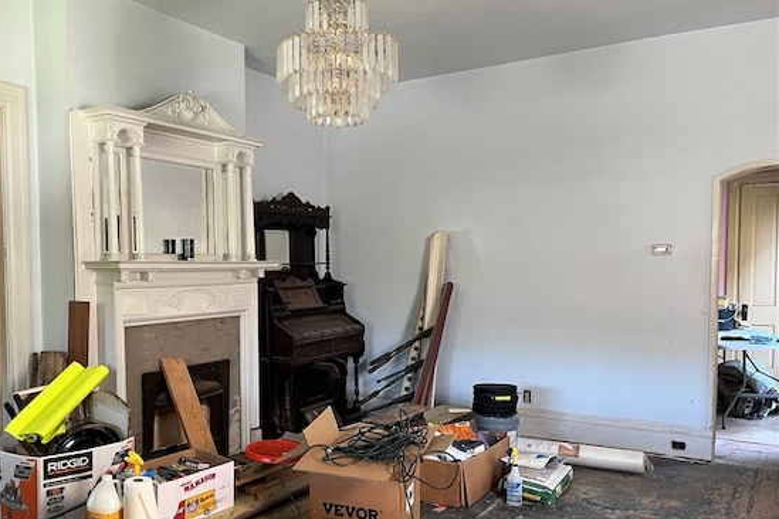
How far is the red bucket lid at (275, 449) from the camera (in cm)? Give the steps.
Endpoints: (244, 451), (298, 448)
Actual size ≈ 28.9 cm
Size in the image = √((298 - 244)² + (451 - 448)²) = 54 px
Focal length ≈ 680 px
Depth = focal length · actual size / size in the image = 680 · 28.9 / 54 = 363.9 cm
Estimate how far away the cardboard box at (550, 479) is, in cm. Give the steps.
Endpoints: (521, 477), (573, 477)
Actual size ≈ 29.2 cm
Size in the image = 573 - 521 = 52 px
Depth = focal length · actual size / size in the image = 680 · 29.2 / 52 = 381.8 cm
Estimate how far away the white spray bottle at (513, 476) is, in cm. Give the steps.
Endpoints: (513, 446), (513, 506)
Actual size ≈ 32.7 cm
Size in the image = 506 - 446 = 60 px
Depth = focal length · actual size / size in the image = 680 · 32.7 / 60 = 370.6 cm
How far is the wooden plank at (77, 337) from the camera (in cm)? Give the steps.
Endpoints: (78, 300), (78, 362)
Actual size ≈ 33.8 cm
Size in the image = 362 - 300 = 62 px
Depth = focal length · actual size / size in the image = 680 · 33.8 / 62 = 370.7 cm
